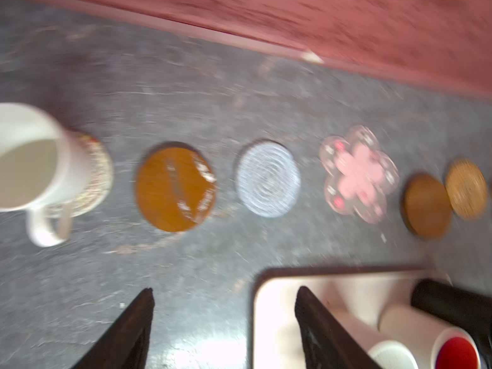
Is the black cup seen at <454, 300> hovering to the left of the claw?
Nope
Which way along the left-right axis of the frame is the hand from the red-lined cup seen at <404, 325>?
left
